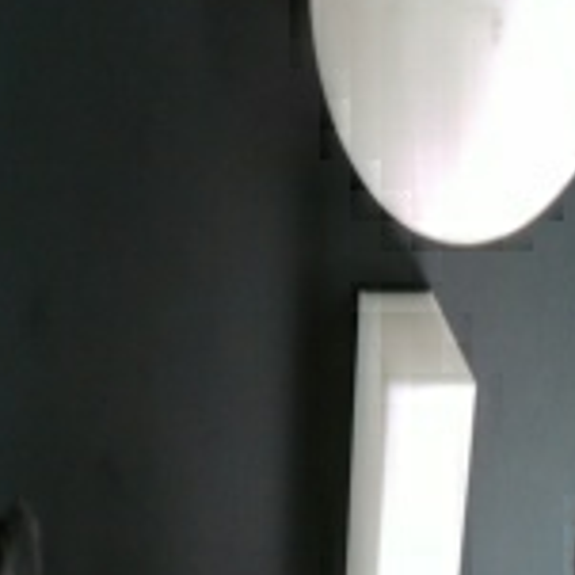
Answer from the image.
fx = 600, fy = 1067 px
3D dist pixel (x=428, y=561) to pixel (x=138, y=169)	0.092 metres.
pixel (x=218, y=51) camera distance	0.150 metres.
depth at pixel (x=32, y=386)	0.164 metres.
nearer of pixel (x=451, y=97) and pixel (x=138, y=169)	Pixel (x=451, y=97).
